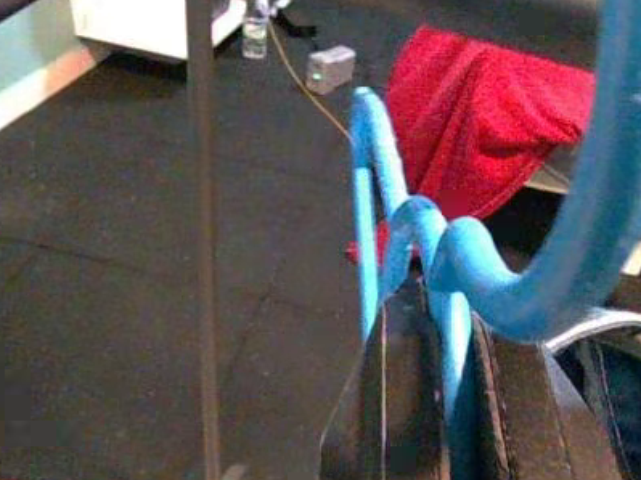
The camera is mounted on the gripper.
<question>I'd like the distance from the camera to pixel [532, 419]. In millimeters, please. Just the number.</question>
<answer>71</answer>
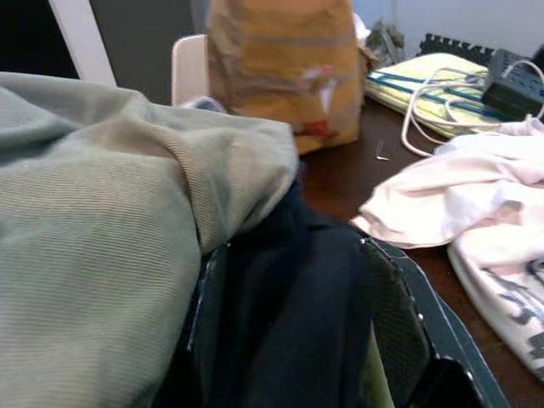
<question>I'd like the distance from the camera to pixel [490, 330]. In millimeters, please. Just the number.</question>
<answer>274</answer>
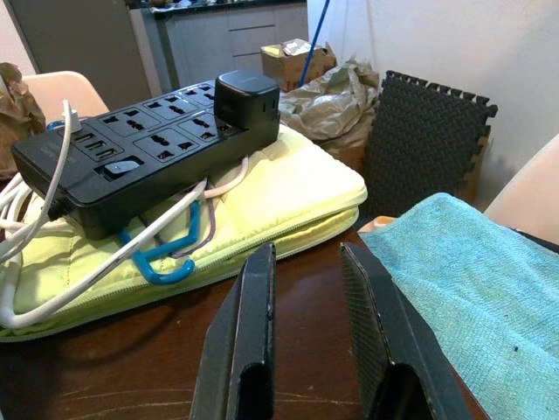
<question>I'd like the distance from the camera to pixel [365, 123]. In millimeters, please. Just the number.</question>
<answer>1418</answer>
